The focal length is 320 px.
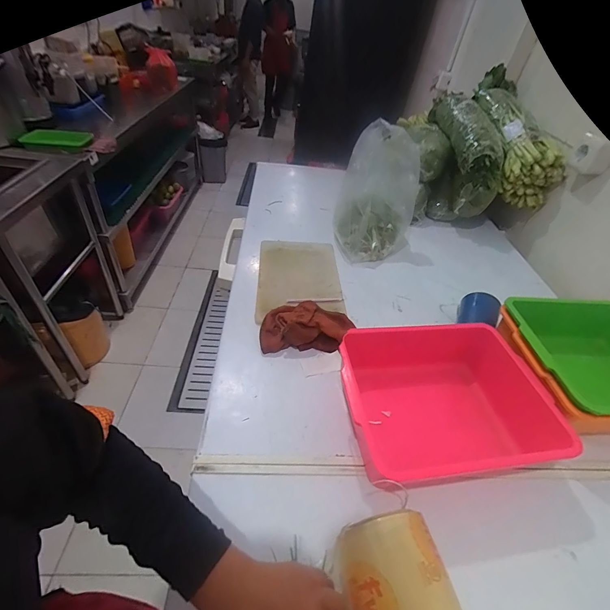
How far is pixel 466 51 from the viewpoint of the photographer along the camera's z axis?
1.37 m

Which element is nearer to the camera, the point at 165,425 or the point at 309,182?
the point at 309,182

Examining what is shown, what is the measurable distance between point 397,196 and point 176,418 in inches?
48.41

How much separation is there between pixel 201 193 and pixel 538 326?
7.875 feet

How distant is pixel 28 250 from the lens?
1.31m

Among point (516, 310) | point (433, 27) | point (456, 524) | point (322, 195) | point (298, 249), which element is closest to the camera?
point (456, 524)

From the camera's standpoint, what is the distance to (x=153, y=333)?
1673 mm

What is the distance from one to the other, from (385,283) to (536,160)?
540 millimetres

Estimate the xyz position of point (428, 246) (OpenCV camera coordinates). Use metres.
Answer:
(0.351, -0.167, 0.922)

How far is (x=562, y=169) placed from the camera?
864mm

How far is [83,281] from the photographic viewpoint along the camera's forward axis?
55.86 inches

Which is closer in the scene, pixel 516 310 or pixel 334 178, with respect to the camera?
pixel 516 310

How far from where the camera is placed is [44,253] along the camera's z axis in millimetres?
1334

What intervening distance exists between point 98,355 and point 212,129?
190.0 centimetres

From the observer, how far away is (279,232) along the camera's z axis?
2.994 ft

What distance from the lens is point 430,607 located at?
0.29 meters

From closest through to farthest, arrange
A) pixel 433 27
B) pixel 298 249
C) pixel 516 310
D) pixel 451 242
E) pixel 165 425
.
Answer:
pixel 516 310 → pixel 298 249 → pixel 451 242 → pixel 165 425 → pixel 433 27

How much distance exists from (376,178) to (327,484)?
2.197 feet

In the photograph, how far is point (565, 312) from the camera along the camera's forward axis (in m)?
0.60

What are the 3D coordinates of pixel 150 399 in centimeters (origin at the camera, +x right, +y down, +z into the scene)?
(-67.1, 41.1, 140.8)

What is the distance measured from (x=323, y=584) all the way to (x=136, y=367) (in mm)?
1450

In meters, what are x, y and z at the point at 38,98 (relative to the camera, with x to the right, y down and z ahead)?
(-1.179, -0.912, 1.432)

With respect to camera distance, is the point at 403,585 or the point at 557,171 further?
the point at 557,171
